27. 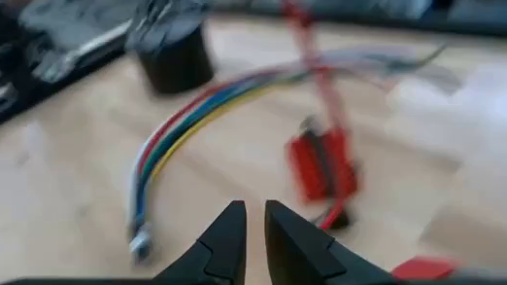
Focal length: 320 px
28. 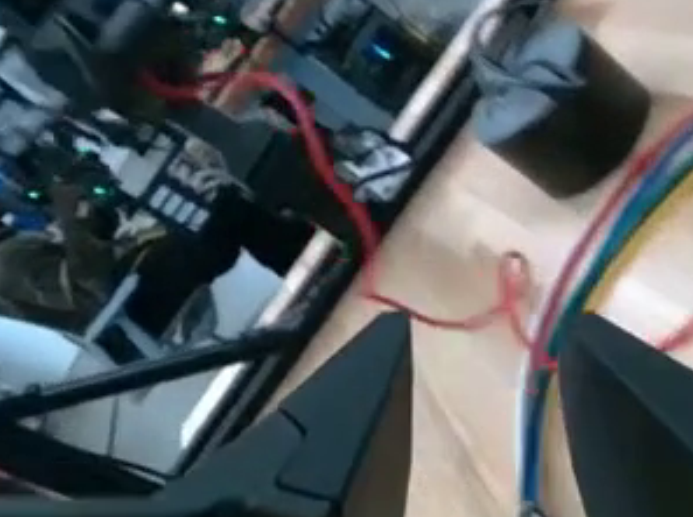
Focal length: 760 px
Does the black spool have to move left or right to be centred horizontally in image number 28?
left
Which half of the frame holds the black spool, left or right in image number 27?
left
